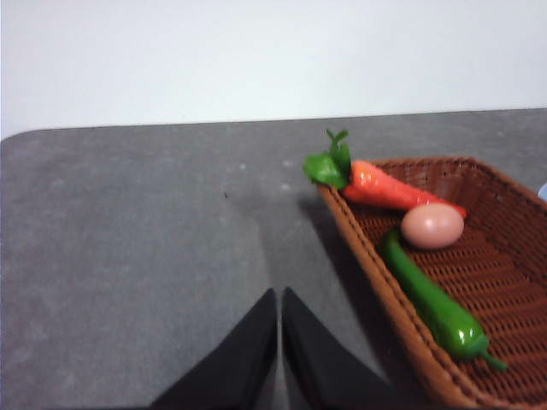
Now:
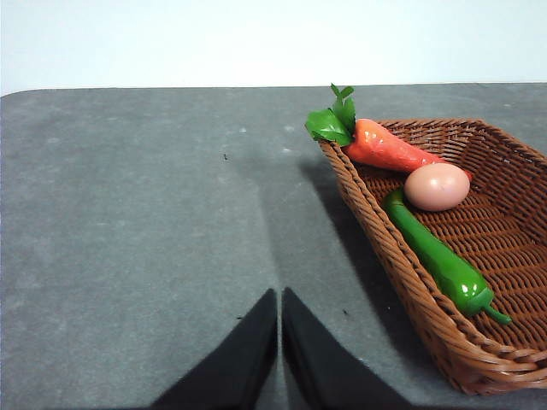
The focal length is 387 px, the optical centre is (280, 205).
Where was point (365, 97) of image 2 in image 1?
[360, 129]
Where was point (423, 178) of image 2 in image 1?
[418, 219]
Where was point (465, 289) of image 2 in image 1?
[461, 335]
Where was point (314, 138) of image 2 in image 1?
[312, 181]
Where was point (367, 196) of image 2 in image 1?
[363, 241]
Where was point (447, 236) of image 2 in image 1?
[443, 274]
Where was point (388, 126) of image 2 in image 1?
[383, 166]
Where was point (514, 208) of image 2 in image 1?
[509, 245]
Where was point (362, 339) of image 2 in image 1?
hidden
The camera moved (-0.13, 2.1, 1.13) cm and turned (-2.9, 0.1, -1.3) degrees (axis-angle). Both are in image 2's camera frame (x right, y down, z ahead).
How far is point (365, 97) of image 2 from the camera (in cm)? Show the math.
Same point in image 1: (360, 129)
Lens distortion: small
Without the rotation = (360, 129) rotated by (2.9, -0.1, 1.3) degrees = (362, 110)
Shift in y = 110 − 97 = 13 px
Pixels from centre = 110 − 205 = -95 px
Depth = (focal length × move down − pixels from centre × move ahead) / shift = (387 × 2.1 − (-95) × 1.13) / 13 = (812.7 − (-107.35)) / 13 = 920.05 / 13 = 70.8 cm
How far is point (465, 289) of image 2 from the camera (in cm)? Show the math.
Same point in image 1: (461, 335)
Lens distortion: small
Without the rotation = (461, 335) rotated by (2.9, -0.1, 1.3) degrees = (455, 317)
Shift in y = 317 − 289 = 28 px
Pixels from centre = 317 − 205 = 112 px
Depth = (focal length × move down − pixels from centre × move ahead) / shift = (387 × 2.1 − 112 × 1.13) / 28 = (812.7 − 126.56) / 28 = 686.14 / 28 = 24.5 cm
